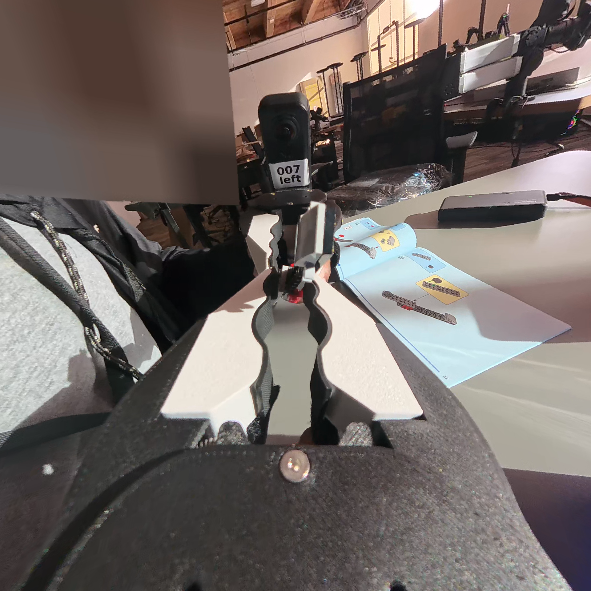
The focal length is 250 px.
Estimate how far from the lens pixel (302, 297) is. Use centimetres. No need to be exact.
14
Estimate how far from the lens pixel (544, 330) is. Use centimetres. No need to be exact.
22
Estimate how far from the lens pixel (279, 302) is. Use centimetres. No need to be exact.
36
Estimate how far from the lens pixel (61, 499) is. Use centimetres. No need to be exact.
16
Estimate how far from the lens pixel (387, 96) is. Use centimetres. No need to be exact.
114
